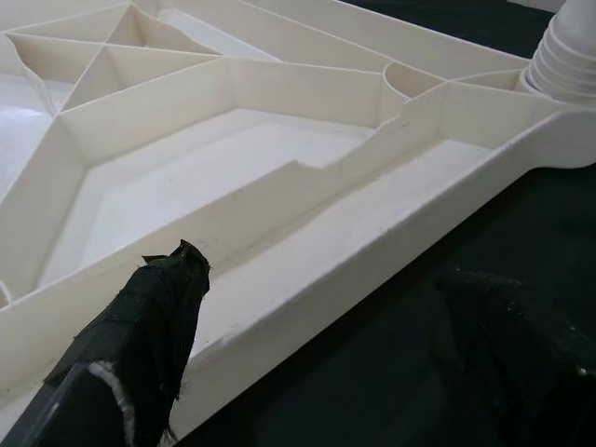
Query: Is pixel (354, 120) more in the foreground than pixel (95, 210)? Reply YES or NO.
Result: NO
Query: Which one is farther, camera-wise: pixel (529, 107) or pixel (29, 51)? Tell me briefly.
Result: Farther: pixel (29, 51)
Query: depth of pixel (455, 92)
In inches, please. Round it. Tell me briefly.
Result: I'd say 8 inches.
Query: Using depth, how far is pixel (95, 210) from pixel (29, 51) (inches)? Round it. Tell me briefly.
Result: Best guess: 6 inches.
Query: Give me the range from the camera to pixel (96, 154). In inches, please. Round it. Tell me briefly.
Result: Somewhere near 8 inches.
